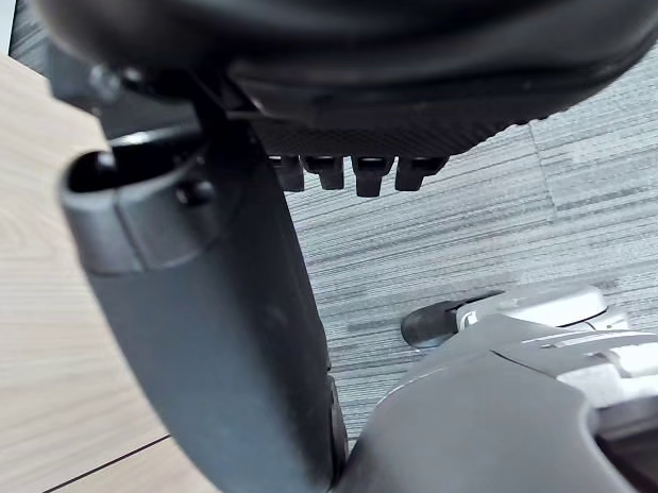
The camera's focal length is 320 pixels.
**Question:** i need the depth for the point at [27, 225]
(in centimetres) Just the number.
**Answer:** 34.6

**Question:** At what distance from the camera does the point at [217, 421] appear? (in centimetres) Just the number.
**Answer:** 6.1

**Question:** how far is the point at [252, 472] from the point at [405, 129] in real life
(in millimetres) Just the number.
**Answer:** 77

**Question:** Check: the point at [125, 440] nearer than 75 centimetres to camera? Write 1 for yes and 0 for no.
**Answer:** 1

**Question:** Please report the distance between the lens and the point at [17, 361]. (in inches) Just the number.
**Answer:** 12.2

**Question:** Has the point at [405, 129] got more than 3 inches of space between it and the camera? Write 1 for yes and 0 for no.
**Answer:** 0

